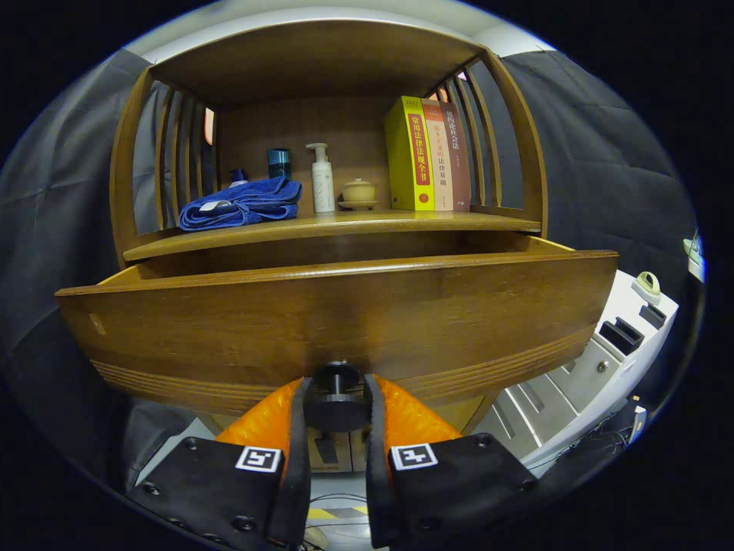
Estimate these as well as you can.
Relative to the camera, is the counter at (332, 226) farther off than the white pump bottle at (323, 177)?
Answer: No.
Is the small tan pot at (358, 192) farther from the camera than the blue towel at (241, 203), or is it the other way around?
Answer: The small tan pot.
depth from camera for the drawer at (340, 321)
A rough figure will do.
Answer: About 136 mm.
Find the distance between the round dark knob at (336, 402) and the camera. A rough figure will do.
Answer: About 110 mm.
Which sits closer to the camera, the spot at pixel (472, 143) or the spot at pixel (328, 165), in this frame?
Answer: The spot at pixel (472, 143).
